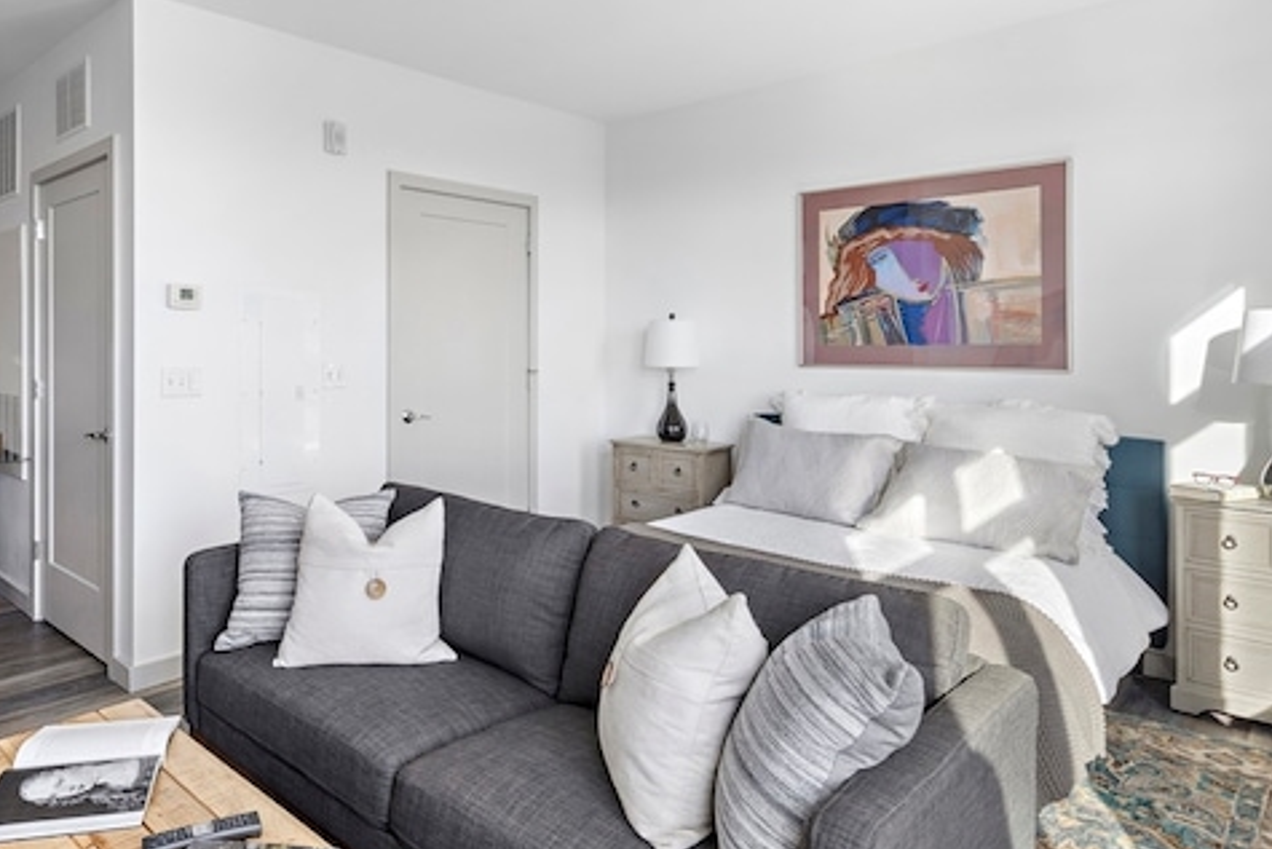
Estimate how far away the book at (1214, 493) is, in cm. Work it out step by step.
Opposite edges: (1169, 490), (1260, 495)
Real span ≈ 31.6 cm
Span in the image = sqrt((1260 - 1169)^2 + (495 - 490)^2) = 91 px
Focal length ≈ 890 px
Distance from the camera = focal length * real span / span in the image = 890 * 31.6 / 91 = 309.1 cm
